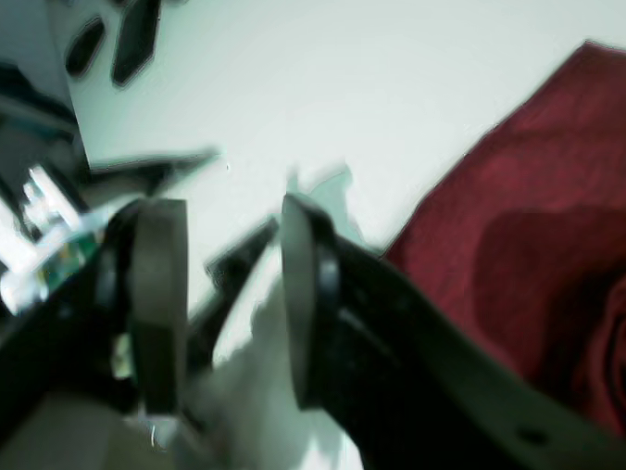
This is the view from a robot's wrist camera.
need distance the surface at (329, 269) to the surface at (330, 331)
Give it in centimeters. Just the number.
1.1
need distance the surface at (568, 31) to the surface at (349, 342)
Give it in centimeters. Just the number.
26.4
need distance the surface at (573, 36) to the surface at (7, 361)
Give it in centimeters. Just the number.
30.2
Find which of the surface at (326, 287) and the surface at (7, 361) lies farther from the camera.
surface at (326, 287)
Check whether the distance from the camera to the surface at (330, 331) exceeds 7 centimetres. Reply YES or NO.
YES.
Depth of the surface at (329, 269) from the viewer, in centimeters? Just the number.
8.9
Which has the larger depth value, the surface at (568, 31) or the surface at (349, 342)?
surface at (568, 31)
